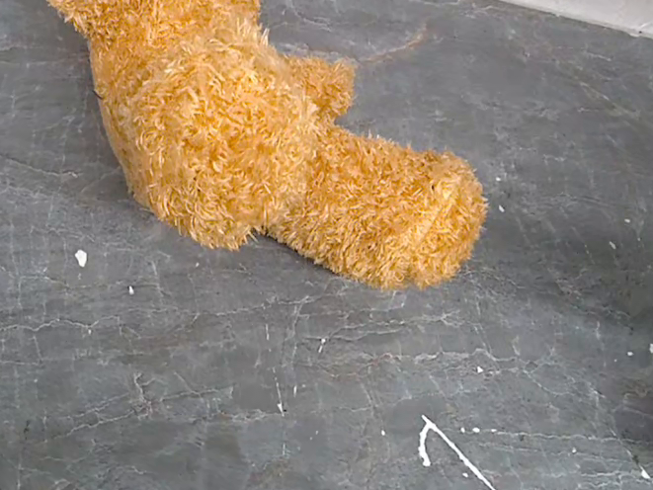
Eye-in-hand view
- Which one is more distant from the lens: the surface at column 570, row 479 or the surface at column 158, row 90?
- The surface at column 570, row 479.
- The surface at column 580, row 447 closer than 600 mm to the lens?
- Yes.
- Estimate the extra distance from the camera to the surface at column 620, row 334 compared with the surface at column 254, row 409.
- 92 mm.
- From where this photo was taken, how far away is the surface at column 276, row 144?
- 232 mm.
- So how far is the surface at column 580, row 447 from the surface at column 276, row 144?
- 236 mm.
